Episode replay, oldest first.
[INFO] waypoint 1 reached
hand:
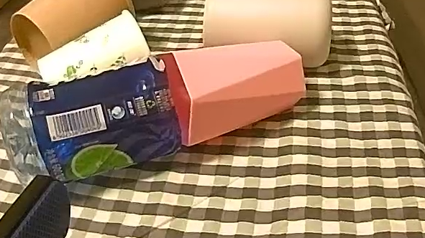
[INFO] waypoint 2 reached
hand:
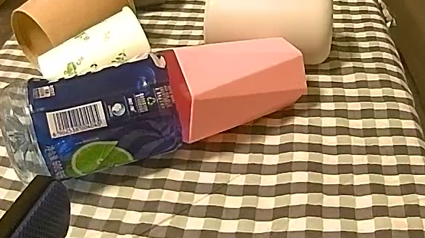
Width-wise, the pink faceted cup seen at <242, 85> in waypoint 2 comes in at 5.5 centimetres.
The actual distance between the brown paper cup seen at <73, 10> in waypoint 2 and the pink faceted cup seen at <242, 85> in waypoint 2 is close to 16.6 centimetres.
